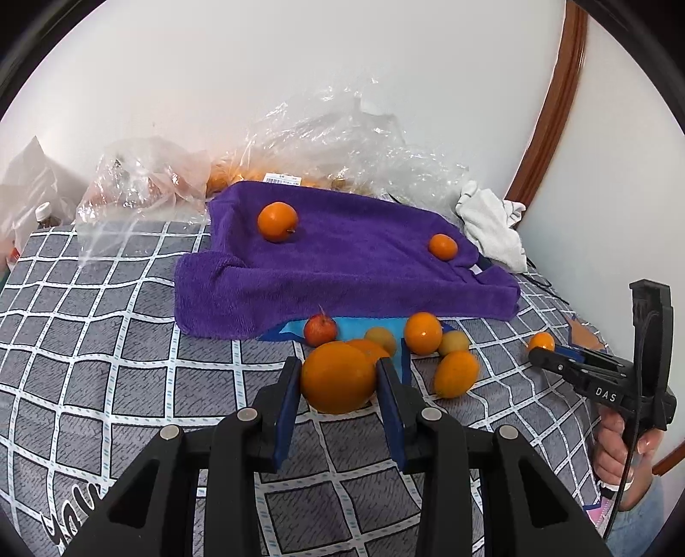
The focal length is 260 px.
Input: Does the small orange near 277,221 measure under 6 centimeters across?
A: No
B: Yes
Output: B
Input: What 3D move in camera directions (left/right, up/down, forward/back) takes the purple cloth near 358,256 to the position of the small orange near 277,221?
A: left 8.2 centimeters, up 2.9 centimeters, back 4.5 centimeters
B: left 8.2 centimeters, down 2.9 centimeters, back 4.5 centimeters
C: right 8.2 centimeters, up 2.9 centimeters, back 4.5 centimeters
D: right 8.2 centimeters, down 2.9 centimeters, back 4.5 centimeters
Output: A
